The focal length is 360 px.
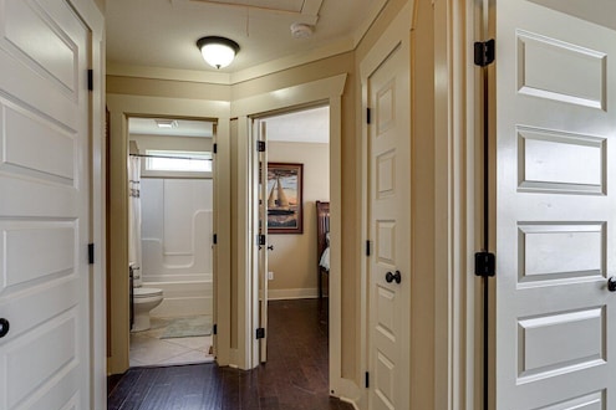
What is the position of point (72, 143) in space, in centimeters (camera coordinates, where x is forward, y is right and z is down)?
(160, -98, -25)

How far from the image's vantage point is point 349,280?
7.95 feet

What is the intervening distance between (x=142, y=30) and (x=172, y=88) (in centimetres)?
64

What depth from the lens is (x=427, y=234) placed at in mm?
1509

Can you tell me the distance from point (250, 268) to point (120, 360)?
1245mm

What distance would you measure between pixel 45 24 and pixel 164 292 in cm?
388

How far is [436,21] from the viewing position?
1455mm

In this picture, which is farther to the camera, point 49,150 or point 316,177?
point 316,177

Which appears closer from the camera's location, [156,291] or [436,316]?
[436,316]

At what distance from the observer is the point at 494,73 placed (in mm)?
1326

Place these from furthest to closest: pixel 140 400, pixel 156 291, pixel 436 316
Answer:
pixel 156 291
pixel 140 400
pixel 436 316

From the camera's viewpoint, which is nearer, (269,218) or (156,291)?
(156,291)

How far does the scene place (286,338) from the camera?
3.69m

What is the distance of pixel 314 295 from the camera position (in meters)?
5.65

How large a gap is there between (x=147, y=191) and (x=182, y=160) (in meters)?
0.65

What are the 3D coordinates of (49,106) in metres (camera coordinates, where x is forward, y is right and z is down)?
(1.41, -0.94, -0.36)

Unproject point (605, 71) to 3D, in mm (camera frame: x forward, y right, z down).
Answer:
(1543, 1292, -578)

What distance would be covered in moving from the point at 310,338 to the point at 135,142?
3.51 m

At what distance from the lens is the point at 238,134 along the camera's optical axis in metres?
3.10

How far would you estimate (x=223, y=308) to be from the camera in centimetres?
306

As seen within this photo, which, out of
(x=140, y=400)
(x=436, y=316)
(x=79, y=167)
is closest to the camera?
(x=436, y=316)

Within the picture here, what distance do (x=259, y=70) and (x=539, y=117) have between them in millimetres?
2190

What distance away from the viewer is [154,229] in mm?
5251
